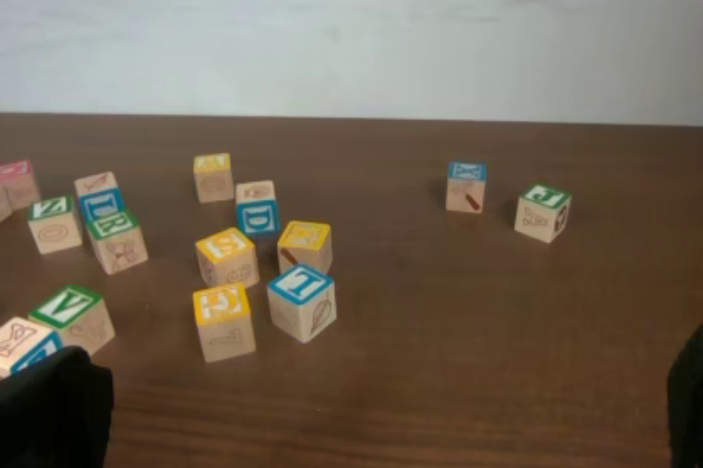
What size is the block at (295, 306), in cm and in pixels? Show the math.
Real size ≈ 4.6 cm
Edges: (274, 324), (332, 277)
Size in the image = sqrt((332 - 274)^2 + (324 - 277)^2) = 75 px
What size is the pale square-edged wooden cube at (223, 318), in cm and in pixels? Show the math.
Real size ≈ 4.2 cm
Edges: (217, 286), (231, 357)
Size in the image = sqrt((231 - 217)^2 + (357 - 286)^2) = 72 px
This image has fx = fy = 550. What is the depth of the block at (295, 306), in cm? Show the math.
Depth = focal length * real size / size in the image = 550 * 4.6 / 75 = 33.7 cm
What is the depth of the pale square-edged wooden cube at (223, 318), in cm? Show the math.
Depth = focal length * real size / size in the image = 550 * 4.2 / 72 = 32.1 cm
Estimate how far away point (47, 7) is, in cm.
59.7
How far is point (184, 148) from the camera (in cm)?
56.9
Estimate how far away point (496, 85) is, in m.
0.60
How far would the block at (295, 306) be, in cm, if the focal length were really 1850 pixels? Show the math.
Depth = focal length * real size / size in the image = 1850 * 4.6 / 75 = 113.5 cm
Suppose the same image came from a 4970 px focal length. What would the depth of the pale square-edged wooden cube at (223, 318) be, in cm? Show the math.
Depth = focal length * real size / size in the image = 4970 * 4.2 / 72 = 289.9 cm
